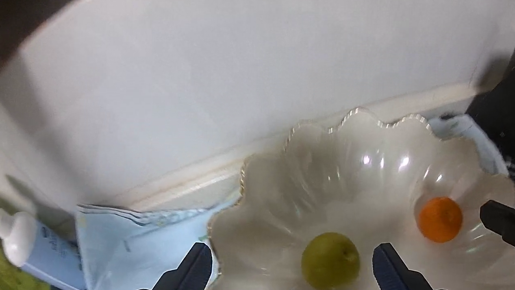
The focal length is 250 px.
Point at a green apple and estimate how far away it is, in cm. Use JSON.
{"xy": [330, 258], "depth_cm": 17.5}
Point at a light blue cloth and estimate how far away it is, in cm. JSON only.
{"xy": [127, 249], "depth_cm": 23.3}
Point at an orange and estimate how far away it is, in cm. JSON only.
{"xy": [440, 216], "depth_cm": 19.7}
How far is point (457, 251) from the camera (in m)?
0.201
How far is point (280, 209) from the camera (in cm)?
22.8
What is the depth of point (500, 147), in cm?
27.0
